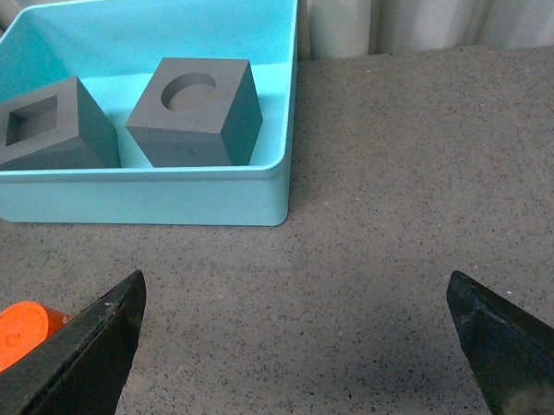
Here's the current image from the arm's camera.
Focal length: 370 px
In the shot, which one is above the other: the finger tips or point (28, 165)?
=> point (28, 165)
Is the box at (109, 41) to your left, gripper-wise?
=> yes
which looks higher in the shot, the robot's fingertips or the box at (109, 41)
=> the box at (109, 41)
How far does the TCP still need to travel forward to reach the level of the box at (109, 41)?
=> 0.400 meters
